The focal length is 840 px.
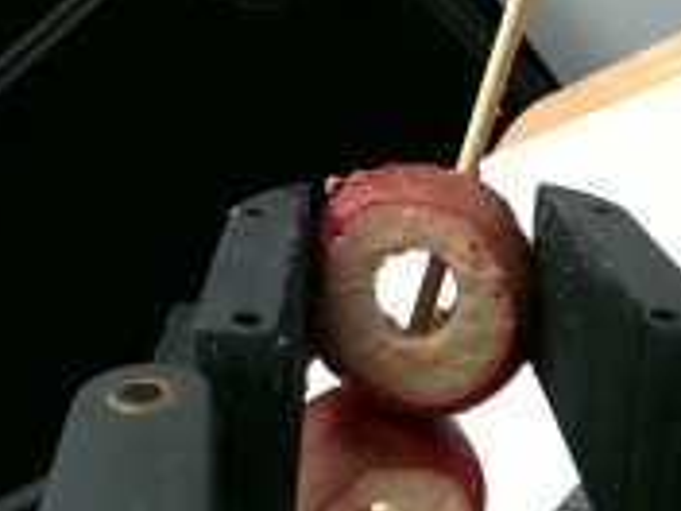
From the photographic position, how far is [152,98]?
1.37 meters

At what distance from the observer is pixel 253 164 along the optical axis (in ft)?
4.73

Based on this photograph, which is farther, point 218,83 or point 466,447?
point 218,83

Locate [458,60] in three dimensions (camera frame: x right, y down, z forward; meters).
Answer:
(0.221, -0.365, 1.546)

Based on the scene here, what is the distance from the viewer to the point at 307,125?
59.34 inches

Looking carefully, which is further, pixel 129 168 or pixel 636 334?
pixel 129 168

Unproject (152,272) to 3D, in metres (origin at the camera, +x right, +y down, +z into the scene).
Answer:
(-0.291, 0.026, 1.323)

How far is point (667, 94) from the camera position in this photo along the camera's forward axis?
0.42 m

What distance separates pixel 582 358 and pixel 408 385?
1.9 cm

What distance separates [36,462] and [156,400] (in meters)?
1.22

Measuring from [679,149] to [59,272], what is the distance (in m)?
1.05

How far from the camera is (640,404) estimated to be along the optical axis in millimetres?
72

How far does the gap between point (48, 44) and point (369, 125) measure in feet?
1.93

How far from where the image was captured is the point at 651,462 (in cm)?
7.3

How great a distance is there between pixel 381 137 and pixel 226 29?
347 mm

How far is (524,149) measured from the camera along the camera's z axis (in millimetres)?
535

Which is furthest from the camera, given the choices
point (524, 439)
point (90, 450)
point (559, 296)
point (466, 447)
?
point (524, 439)

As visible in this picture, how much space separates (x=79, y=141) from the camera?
1296mm

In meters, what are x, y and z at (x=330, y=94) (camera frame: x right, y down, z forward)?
(-0.016, -0.298, 1.541)

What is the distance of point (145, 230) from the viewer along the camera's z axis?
133.1 centimetres

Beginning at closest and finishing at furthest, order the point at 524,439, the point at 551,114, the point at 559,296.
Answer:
the point at 559,296, the point at 524,439, the point at 551,114

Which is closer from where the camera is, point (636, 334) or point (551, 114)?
point (636, 334)

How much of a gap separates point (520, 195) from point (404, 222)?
0.41 meters
